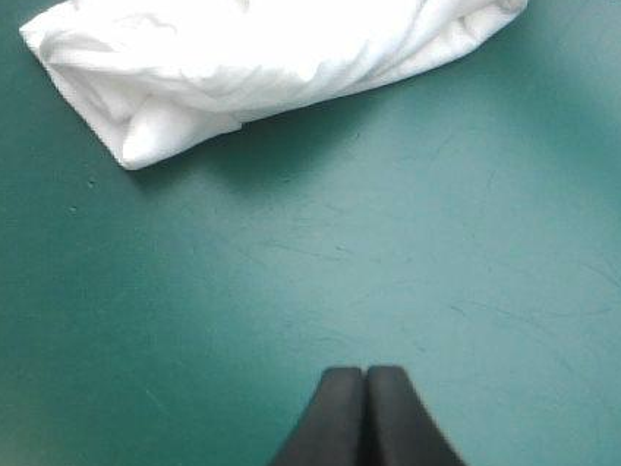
[request] What's the depth of the spot at (475, 2) in this frame in centimeters? Return JSON.
[reply] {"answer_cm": 35.8}
[request] What's the depth of the spot at (157, 182) in this frame in centimeters? Return JSON.
[reply] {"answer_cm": 33.8}
[request] What's the depth of the spot at (441, 52) in this frame in centimeters? Return JSON.
[reply] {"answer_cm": 35.1}
[request] What's the depth of the spot at (298, 330) in this frame in centimeters? Return JSON.
[reply] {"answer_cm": 32.3}
[request] What's the depth of the spot at (564, 183) in this frame in centimeters? Return JSON.
[reply] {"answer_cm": 34.0}
[request] What's the depth of the spot at (63, 57) in this frame in centimeters? Return JSON.
[reply] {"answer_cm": 33.4}
